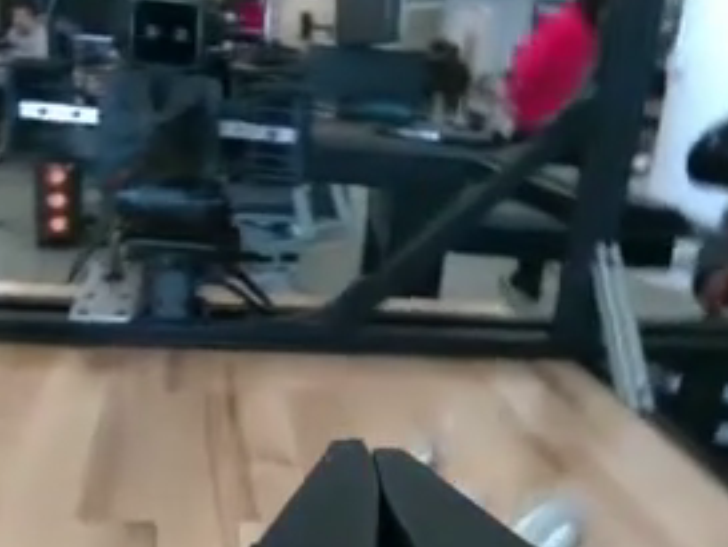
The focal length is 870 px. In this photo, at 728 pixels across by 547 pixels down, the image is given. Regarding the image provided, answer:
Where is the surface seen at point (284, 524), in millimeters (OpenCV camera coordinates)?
(-8, 24, 81)

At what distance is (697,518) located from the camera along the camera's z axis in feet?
1.462

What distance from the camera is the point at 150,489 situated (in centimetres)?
40.9

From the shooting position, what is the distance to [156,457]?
0.437 m

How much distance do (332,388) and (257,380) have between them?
0.047 m

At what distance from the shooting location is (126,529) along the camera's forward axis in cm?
37.6

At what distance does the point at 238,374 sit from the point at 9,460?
16.4cm

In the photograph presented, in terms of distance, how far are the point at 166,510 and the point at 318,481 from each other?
326 millimetres

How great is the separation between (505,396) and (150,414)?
0.227 meters

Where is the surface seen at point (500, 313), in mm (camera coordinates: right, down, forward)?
(103, 32, 679)

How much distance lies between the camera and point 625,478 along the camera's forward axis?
18.72 inches

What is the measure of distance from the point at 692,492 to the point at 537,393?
12.7 cm

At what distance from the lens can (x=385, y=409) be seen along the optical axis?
52.0cm

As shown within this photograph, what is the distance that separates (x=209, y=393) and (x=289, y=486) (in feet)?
0.361

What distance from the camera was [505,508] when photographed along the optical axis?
43.1 centimetres

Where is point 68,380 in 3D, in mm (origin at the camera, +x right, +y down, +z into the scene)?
(-180, 65, 509)

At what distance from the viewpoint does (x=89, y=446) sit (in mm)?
438

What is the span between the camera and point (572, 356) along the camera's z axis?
659 millimetres
